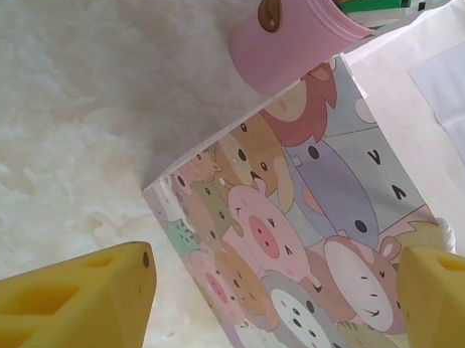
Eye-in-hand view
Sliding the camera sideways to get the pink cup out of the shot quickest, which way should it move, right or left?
left
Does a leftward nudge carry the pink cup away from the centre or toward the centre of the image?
toward the centre
